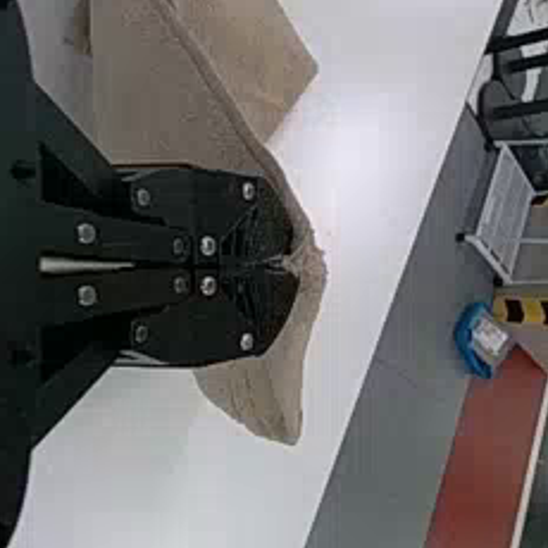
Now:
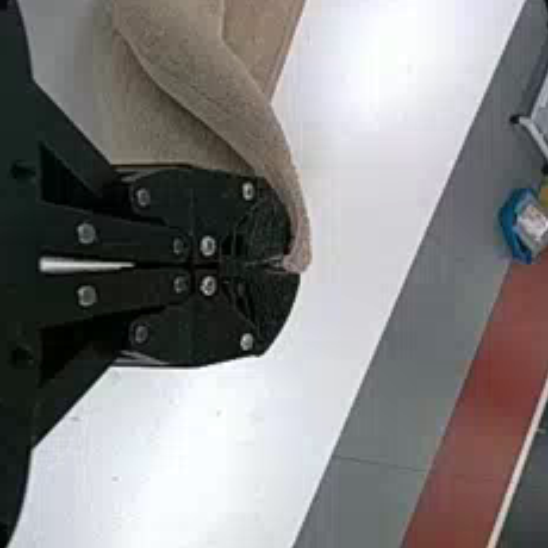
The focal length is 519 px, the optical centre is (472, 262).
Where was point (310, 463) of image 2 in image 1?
out of view
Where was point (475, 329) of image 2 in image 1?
[439, 456]
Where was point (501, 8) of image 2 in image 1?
[423, 163]
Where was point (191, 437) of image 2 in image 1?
out of view
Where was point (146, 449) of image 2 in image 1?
out of view
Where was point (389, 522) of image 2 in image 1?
out of view
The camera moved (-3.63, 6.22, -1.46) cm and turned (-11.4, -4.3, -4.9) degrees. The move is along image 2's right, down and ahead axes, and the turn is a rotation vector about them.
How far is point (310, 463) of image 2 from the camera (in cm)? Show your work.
Same point in image 1: out of view, so can't triangulate
Depth by eye ≈ 54.9 cm
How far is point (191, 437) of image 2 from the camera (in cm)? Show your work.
Same point in image 1: out of view, so can't triangulate
Depth by eye ≈ 43.7 cm
